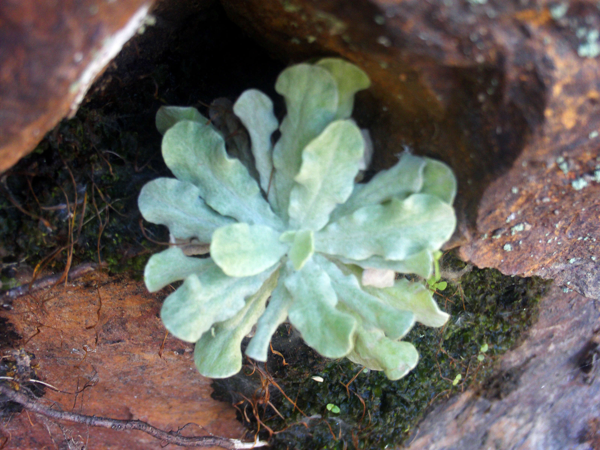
From this vantage point, how far off is the plant center rosette at (294, 228)? A rough figure will do.

17 cm

For the lobed leaf at (300, 124) and the spot at (92, 205), whose distance to the camera is larger?

the spot at (92, 205)

Determine the distance from the spot at (92, 205) to the plant center rosette at (294, 228). A rough figure will do.

7 cm

Tell me how far into the scene the spot at (14, 60) sits, measured from the camera. A rough figure will do.

11 cm

How far away does the spot at (369, 249) sit from the point where this was shot? A rough figure will do.

16 cm

camera to the spot at (319, 119) distance pls
A rough figure will do.

15 cm

